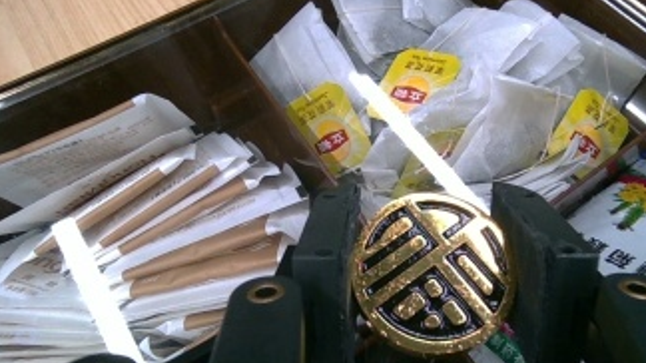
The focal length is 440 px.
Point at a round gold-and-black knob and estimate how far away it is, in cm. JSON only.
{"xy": [435, 274], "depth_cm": 8.1}
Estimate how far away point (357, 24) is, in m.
0.167
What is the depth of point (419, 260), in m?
0.082
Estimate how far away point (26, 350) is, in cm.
11.0
